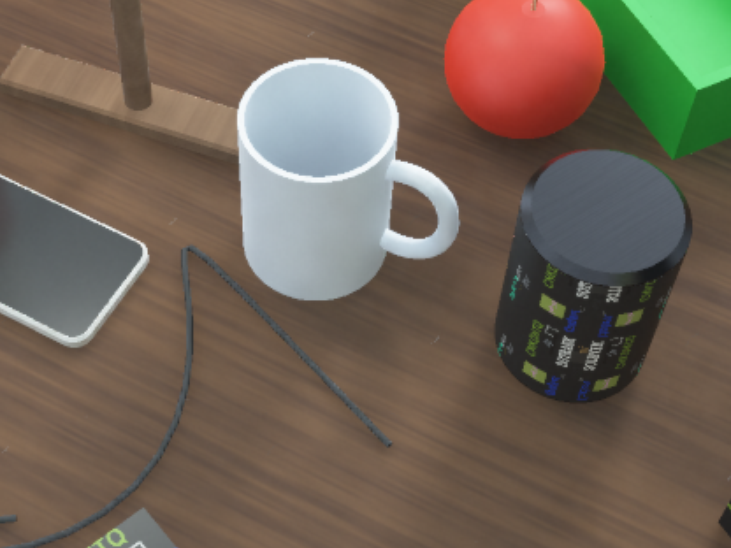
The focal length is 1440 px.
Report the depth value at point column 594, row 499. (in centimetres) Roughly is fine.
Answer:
I'd estimate 67 cm.
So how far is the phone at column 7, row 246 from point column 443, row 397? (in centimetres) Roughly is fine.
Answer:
Around 23 cm.
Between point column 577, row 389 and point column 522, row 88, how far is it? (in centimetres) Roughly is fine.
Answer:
Approximately 16 cm.
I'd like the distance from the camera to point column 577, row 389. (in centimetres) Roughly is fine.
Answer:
Point column 577, row 389 sits about 69 cm away.
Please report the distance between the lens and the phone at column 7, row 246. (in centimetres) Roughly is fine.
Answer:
The phone at column 7, row 246 sits about 73 cm away.
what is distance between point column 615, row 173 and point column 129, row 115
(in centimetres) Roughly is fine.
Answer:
~28 cm
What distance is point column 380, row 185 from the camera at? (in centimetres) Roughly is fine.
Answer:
Point column 380, row 185 sits about 67 cm away.
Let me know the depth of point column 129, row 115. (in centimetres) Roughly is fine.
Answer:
The camera is 77 cm from point column 129, row 115.
